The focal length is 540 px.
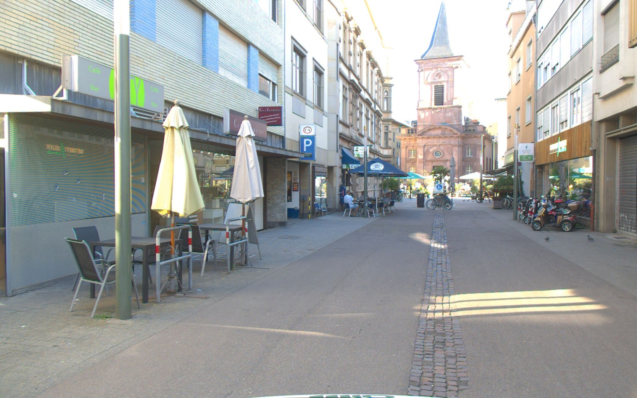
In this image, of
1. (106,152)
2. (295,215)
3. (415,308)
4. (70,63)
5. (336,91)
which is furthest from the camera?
(336,91)

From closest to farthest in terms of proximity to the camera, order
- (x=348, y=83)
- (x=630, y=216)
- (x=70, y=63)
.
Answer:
(x=70, y=63), (x=630, y=216), (x=348, y=83)

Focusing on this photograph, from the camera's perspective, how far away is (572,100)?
22471mm

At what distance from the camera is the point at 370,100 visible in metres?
45.3

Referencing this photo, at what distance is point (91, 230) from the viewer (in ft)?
26.9

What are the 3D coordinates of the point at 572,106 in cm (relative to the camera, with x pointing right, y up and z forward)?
(1044, 357, 2245)

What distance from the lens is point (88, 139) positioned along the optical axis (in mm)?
9255

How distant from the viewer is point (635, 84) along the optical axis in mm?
15120

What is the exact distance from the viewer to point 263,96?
18566mm

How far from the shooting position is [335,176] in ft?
105

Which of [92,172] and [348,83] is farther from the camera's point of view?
[348,83]

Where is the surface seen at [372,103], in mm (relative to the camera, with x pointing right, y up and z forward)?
(4563, 8208, 49813)

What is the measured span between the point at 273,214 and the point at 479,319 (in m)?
14.8

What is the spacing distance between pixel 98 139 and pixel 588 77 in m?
17.6

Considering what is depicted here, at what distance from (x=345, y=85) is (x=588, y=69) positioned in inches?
683

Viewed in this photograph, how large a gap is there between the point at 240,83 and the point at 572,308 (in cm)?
1219

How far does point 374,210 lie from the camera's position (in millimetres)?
30650

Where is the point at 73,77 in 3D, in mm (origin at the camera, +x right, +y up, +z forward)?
(-3563, 1608, 7641)

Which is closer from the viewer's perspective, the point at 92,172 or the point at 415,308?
the point at 415,308

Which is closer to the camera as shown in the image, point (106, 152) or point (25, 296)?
point (25, 296)

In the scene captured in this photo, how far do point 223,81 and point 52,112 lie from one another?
25.7 feet

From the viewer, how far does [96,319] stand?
20.8 ft

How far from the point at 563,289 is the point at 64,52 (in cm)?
864
